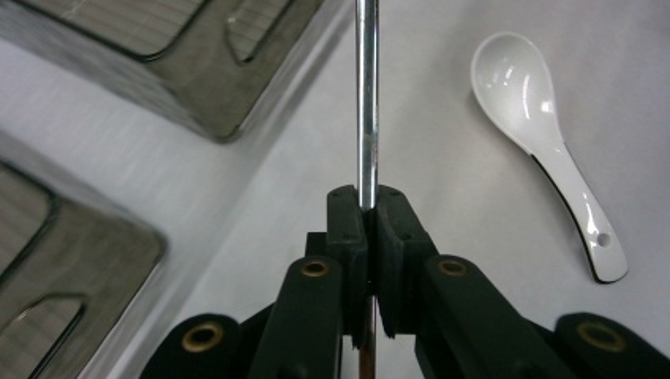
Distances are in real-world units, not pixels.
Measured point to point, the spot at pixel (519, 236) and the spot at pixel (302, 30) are 17.5 cm apart.
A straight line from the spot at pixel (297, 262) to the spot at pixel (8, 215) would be 10.9 cm long.
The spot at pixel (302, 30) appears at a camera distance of 21.9 cm.
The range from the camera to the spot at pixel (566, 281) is 16.4 cm.
